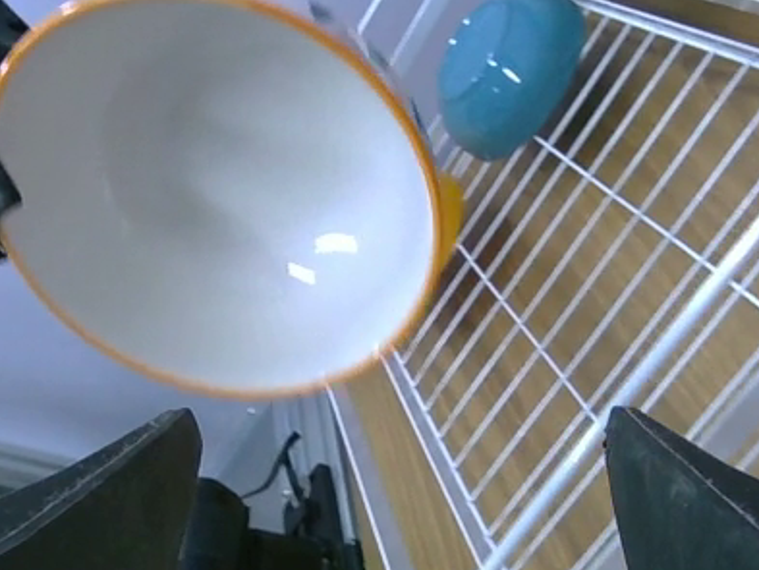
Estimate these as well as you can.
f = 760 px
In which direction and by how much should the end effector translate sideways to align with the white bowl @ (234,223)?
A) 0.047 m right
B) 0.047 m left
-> B)
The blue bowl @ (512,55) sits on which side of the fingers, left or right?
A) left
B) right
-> B)
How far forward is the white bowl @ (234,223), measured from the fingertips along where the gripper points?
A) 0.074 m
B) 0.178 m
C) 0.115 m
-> A)
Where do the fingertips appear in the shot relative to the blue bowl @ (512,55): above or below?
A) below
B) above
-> A)
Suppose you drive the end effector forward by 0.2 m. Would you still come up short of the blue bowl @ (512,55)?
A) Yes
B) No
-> A)
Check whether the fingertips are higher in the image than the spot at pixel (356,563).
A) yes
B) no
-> A)
